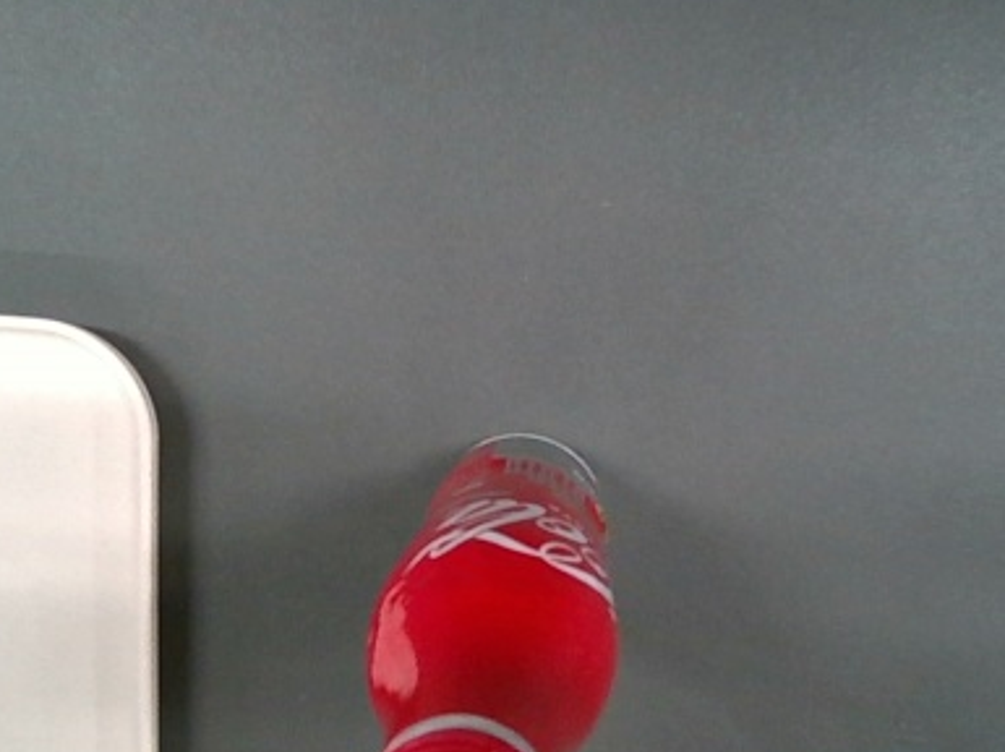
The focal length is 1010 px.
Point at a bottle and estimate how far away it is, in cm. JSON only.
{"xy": [494, 627], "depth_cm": 18.8}
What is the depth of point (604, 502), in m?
0.308
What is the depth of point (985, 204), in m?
0.290
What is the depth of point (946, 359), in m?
0.299
